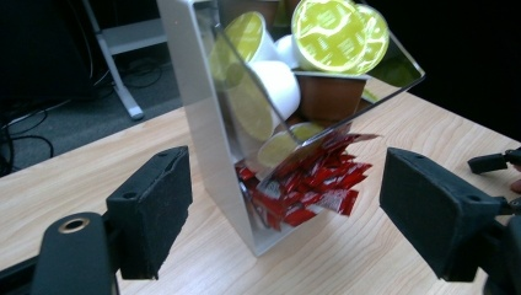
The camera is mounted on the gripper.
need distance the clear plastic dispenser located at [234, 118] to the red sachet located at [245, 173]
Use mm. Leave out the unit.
53
